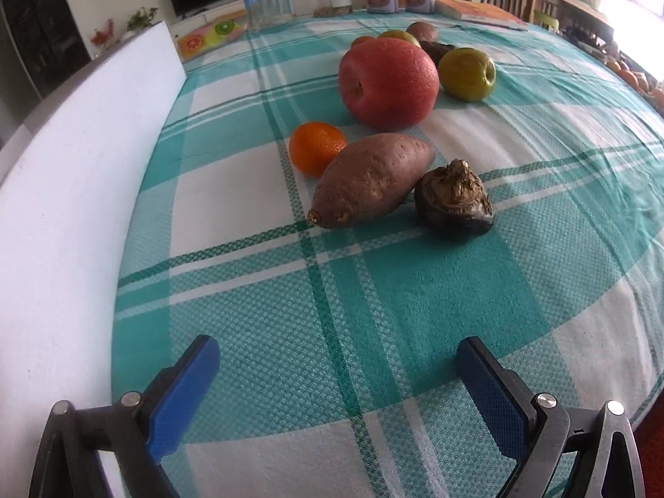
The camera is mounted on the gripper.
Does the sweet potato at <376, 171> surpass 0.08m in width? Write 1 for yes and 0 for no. 0
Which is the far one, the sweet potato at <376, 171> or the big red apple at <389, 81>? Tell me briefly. The big red apple is the more distant one.
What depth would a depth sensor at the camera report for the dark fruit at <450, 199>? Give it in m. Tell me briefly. About 0.123m from the camera.
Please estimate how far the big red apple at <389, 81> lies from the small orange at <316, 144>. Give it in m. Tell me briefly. 0.058m
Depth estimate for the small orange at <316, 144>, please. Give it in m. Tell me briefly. I'd estimate 0.149m.
